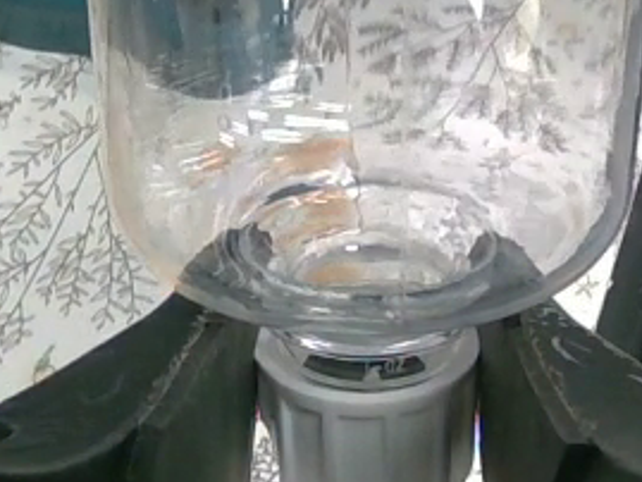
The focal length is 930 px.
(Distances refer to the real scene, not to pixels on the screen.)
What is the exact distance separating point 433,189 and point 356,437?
0.123 feet

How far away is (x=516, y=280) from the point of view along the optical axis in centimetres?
10.1

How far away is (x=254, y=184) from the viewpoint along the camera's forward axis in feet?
0.315

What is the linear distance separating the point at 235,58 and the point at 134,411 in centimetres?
3.4

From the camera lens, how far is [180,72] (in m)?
0.093

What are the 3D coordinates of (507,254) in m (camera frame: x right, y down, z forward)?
(0.020, 0.001, 0.099)

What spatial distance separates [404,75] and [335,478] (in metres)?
0.057

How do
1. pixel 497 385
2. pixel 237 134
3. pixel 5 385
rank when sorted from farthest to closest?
pixel 5 385 > pixel 497 385 > pixel 237 134

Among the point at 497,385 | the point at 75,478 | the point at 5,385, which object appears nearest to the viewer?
the point at 75,478

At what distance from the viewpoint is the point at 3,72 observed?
36.2 centimetres

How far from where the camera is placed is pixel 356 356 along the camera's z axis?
110mm

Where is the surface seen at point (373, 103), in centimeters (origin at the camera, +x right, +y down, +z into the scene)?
(0.5, -1.3, 9.0)

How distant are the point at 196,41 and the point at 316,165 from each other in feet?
0.056

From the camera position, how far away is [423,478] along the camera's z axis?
0.407 ft

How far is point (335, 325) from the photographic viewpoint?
0.101 metres

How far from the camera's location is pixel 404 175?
3.69 inches

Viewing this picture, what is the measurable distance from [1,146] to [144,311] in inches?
3.30

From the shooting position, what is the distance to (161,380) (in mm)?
93

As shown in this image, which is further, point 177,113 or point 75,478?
point 177,113

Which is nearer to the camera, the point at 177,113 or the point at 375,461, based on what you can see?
the point at 177,113

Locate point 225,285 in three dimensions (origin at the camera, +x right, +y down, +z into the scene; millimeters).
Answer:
(-10, 5, 102)

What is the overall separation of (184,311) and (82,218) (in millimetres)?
246

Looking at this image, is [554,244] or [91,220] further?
[91,220]
